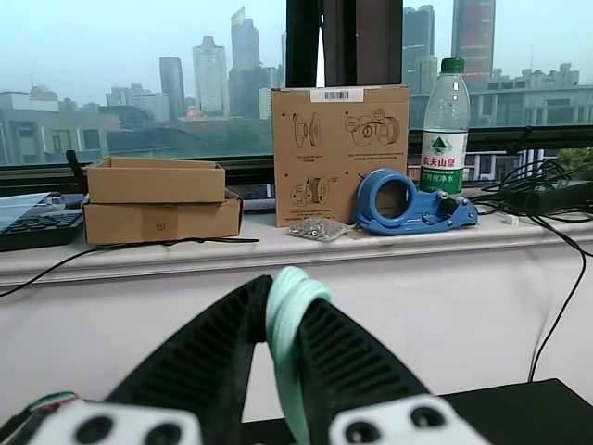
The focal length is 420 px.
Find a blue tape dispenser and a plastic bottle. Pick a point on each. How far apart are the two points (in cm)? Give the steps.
Blue tape dispenser: at (407, 202), depth ≈ 40.8 cm
Plastic bottle: at (447, 130), depth ≈ 41.7 cm
Offset across the image ≈ 8.3 cm
Depth offset = 41.7 − 40.8 = 0.9 cm
Straight-line distance = √(offset across the image² + depth offset²) = √(8.3² + 0.9²) = 8.3 cm
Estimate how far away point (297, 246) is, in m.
0.376
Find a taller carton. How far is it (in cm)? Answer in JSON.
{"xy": [340, 154], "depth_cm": 41.1}
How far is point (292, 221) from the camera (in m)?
0.427
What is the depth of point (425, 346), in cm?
40.4
